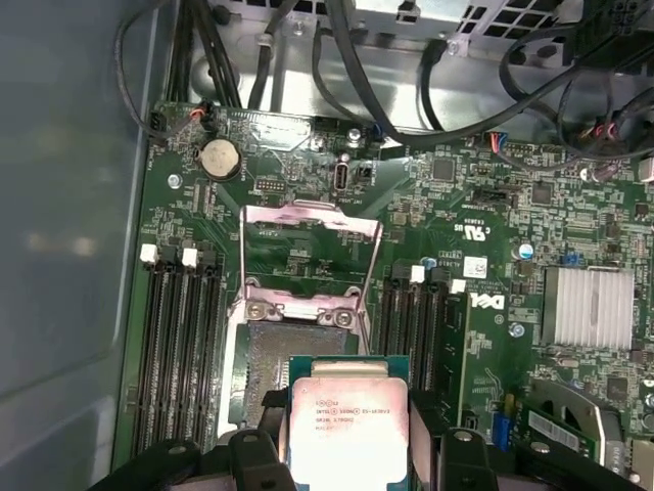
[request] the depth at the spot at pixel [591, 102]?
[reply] About 24.6 centimetres
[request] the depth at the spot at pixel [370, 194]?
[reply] About 22.5 centimetres
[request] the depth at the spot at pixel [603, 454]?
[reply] About 15.4 centimetres
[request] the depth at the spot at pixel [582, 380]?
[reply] About 22.7 centimetres
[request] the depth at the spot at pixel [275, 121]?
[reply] About 22.4 centimetres
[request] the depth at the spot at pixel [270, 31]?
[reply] About 23.7 centimetres
